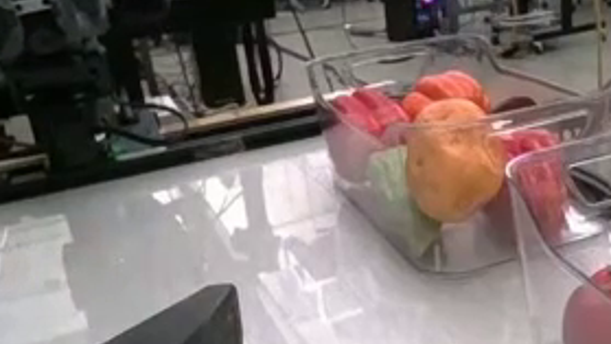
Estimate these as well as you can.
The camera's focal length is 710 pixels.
Q: Checking: how far is the surface at 213,279 from my camera right now (m)?
A: 0.506
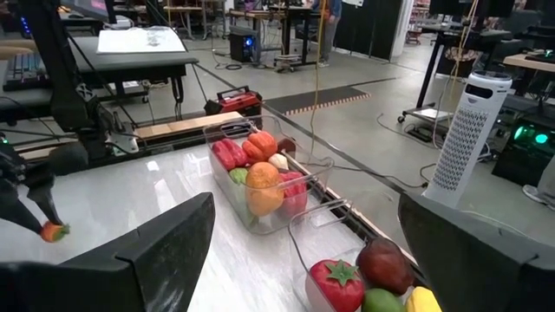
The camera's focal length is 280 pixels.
Q: Checking: how far is the surface at 363,55 from my camera right now (m)?
A: 6.313
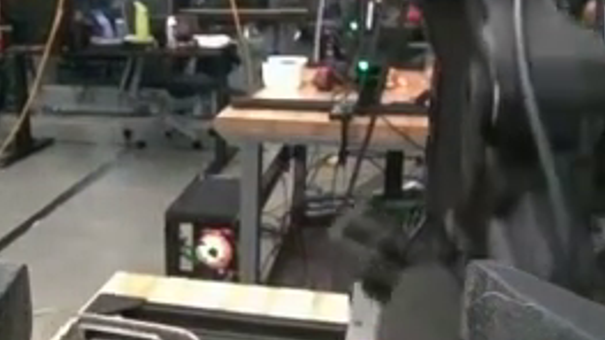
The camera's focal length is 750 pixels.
Q: Checking: how far is the surface at 339,109 from my camera right now (m)?
A: 2.196
